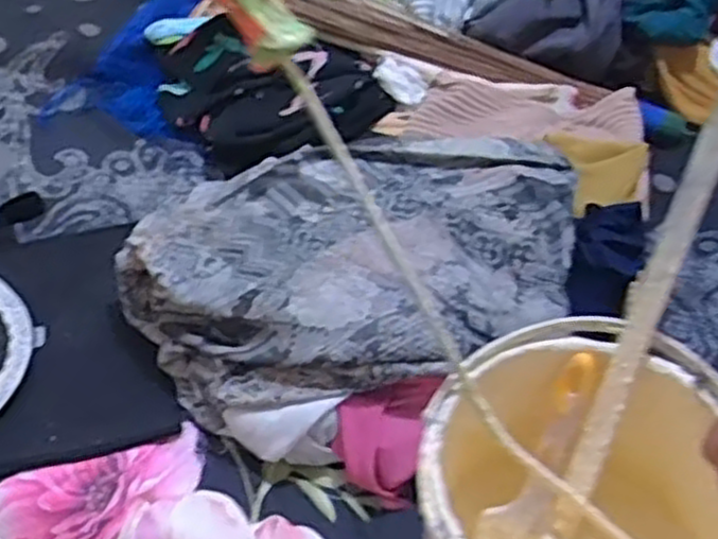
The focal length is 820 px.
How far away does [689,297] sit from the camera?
0.81m

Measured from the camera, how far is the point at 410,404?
655 mm

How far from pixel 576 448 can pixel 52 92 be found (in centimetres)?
81.5

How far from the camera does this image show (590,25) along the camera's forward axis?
96.4cm

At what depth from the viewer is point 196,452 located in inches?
26.98

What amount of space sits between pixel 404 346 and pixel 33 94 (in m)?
0.66

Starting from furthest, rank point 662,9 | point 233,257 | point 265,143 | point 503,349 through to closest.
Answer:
point 662,9
point 265,143
point 233,257
point 503,349

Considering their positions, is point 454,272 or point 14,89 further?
point 14,89

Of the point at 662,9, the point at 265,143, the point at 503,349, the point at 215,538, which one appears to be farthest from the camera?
the point at 662,9

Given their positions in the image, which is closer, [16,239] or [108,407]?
[108,407]

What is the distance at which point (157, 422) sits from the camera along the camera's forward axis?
2.293ft

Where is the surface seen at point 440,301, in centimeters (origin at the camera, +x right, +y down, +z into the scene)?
(6.4, 2.5, 64.5)

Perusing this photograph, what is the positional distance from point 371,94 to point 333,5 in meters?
0.17

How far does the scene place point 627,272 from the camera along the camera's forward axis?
0.67 m

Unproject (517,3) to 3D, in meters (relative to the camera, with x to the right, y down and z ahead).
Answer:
(0.179, -0.302, 0.935)

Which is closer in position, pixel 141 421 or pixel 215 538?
pixel 215 538

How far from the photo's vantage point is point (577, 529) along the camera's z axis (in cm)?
51.9

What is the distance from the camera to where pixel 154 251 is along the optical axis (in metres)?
0.71

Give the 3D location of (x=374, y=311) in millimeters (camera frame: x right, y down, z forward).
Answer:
(12, 33, 643)

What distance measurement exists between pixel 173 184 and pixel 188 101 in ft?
0.36

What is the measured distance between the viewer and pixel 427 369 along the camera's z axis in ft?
2.06

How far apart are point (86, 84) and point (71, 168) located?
160mm

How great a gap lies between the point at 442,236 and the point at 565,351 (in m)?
0.22
